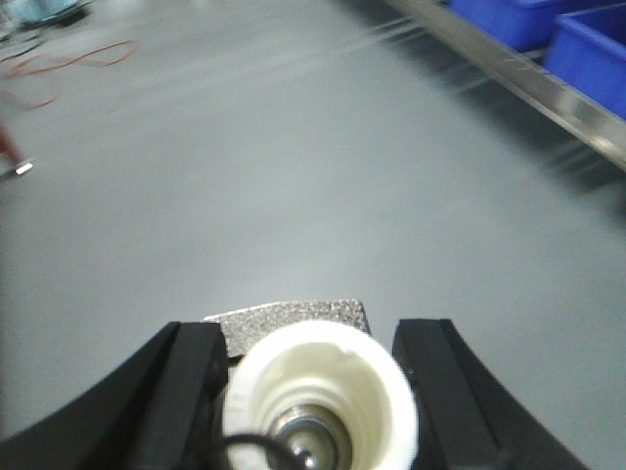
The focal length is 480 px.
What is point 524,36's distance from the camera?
152.1cm

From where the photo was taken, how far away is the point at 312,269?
1.429 m

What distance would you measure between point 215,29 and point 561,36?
156.9 cm

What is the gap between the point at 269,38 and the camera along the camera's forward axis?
227.7 centimetres

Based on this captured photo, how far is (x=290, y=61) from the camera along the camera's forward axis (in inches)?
84.76

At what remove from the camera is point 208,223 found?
1.610m

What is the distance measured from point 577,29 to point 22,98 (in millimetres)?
2132

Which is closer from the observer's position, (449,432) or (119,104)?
(449,432)

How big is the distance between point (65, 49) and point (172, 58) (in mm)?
567

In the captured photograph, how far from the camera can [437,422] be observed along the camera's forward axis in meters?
0.084

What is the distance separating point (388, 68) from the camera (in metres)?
2.069

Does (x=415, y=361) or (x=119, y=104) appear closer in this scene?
(x=415, y=361)

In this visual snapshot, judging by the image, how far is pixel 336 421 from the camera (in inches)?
4.41

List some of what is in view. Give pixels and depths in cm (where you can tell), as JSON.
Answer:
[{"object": "blurred red leg", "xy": [9, 148]}, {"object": "valve", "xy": [323, 392], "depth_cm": 11.4}]

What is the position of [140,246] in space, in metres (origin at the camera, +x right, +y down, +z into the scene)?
(-0.519, 0.108, 1.570)

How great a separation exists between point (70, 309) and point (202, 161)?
26.58 inches

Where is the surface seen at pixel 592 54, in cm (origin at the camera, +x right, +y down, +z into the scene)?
(79.7, -43.3, 133.4)
